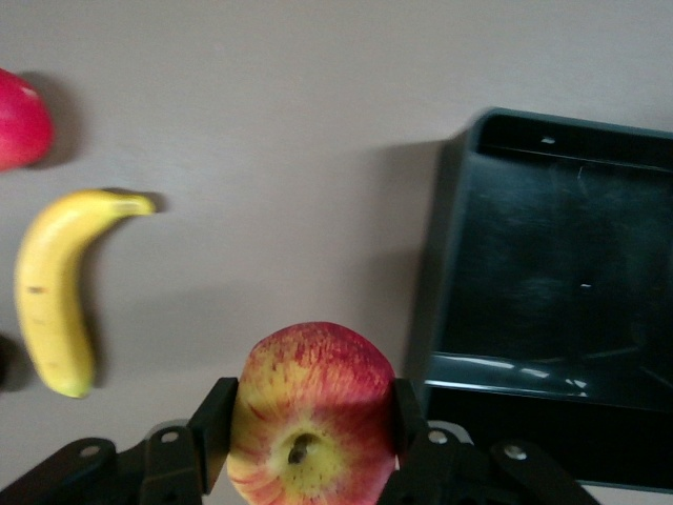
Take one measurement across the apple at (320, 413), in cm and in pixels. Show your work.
Actual span ≈ 5.5 cm
Edges: (232, 413), (391, 413)
Apparent span = 391 - 232 = 159 px
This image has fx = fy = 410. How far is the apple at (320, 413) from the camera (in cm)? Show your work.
Distance = focal length · actual span / apparent span = 410 · 5.5 / 159 = 14.2 cm
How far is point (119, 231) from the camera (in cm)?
34.7
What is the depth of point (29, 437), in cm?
38.7
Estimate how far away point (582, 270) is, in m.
0.358
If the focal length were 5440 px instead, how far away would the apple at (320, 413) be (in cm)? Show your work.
Distance = focal length · actual span / apparent span = 5440 · 5.5 / 159 = 188.2 cm
